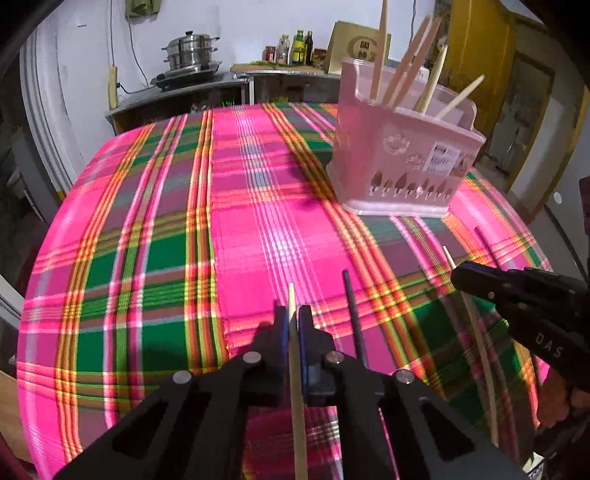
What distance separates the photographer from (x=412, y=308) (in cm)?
15.4

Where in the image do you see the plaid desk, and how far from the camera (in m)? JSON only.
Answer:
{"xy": [147, 222], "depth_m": 0.192}

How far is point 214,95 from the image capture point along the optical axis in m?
0.856

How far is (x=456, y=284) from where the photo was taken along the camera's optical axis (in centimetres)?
13.5

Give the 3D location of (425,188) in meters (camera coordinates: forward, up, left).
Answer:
(0.198, 0.067, -0.138)

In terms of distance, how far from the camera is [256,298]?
15.3cm

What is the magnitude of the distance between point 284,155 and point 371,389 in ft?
0.911

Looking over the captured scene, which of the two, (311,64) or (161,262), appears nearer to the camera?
(161,262)

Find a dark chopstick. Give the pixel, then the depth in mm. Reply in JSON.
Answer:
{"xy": [353, 318], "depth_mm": 148}

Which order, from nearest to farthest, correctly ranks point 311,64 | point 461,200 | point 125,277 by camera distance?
point 125,277 → point 461,200 → point 311,64

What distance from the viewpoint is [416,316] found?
0.492ft

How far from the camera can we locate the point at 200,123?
1.160 feet

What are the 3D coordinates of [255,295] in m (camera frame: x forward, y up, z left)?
(0.155, -0.029, 0.025)

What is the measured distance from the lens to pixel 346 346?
0.447 feet

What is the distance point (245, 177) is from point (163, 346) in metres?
0.189

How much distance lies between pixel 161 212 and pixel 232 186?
3.14 inches

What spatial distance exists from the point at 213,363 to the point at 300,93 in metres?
1.473

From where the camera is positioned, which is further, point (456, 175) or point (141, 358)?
point (456, 175)

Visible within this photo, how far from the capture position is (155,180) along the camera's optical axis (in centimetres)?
23.7

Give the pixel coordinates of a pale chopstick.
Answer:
(297, 388)
